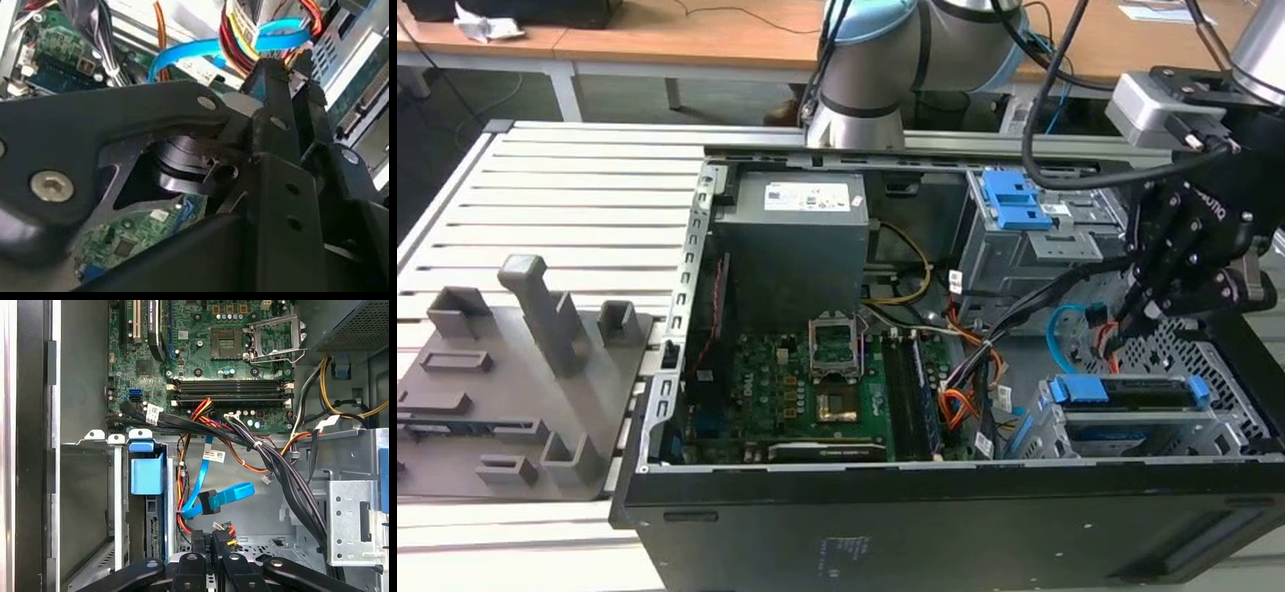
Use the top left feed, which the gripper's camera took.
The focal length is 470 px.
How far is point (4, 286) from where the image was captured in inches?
2.60

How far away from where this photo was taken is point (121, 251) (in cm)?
44.1

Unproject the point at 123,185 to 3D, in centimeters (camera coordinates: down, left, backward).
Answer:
(0.8, 1.5, -10.2)

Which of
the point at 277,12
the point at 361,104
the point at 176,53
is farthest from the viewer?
the point at 277,12

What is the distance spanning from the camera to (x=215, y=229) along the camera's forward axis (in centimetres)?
8.2

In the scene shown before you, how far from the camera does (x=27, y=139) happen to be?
79mm

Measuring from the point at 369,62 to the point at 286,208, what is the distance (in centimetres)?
11.9

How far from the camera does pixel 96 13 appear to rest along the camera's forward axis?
0.768 feet

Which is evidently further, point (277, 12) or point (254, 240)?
point (277, 12)

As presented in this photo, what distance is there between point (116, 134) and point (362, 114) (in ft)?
0.39

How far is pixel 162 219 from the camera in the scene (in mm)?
413

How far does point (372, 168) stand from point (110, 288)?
0.15 meters

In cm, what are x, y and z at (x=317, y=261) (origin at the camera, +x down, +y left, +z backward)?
(1.9, -2.0, -7.5)

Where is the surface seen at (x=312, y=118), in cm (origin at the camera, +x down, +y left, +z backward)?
(-0.8, -3.6, -14.1)

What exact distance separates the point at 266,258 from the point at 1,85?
0.33 meters

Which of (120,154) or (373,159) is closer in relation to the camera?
(120,154)

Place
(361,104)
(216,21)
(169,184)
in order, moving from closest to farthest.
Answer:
(169,184), (361,104), (216,21)

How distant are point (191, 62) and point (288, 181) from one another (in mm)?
194

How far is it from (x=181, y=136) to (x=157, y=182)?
0.01m

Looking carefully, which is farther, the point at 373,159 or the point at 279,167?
the point at 373,159

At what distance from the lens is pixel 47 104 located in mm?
88

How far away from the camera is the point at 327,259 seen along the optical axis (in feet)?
0.29

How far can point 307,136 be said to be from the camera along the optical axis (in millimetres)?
136
